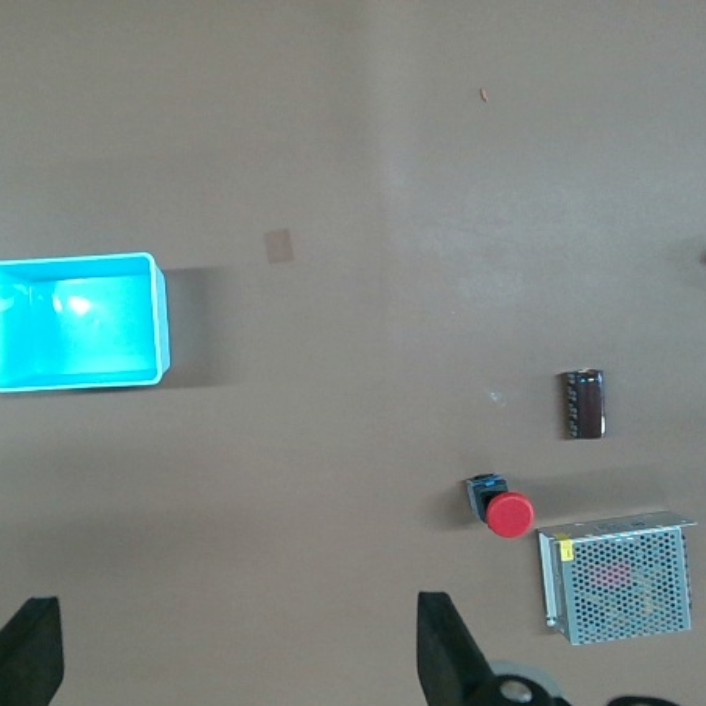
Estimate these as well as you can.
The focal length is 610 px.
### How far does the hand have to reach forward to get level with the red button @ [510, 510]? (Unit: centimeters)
Around 32.6cm forward.

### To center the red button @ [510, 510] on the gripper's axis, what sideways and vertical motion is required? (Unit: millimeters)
Move 199mm to the right and 73mm down.

